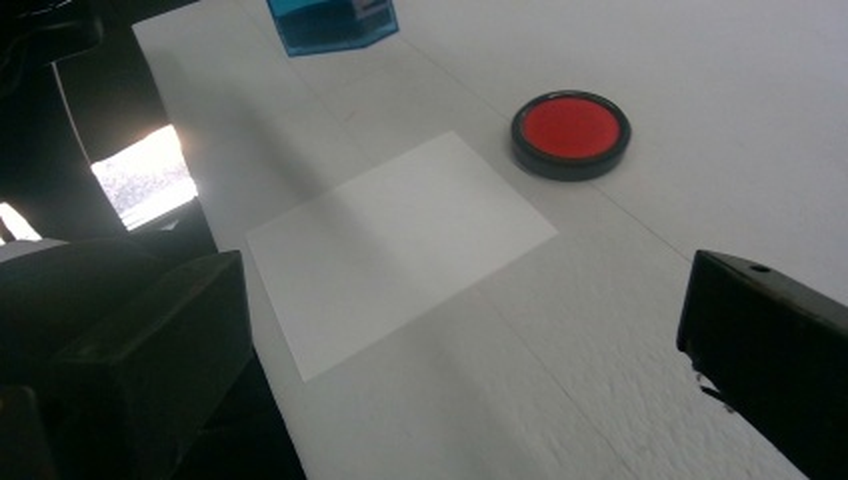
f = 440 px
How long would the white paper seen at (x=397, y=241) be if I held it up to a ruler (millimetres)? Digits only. 145
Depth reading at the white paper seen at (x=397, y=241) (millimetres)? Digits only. 240
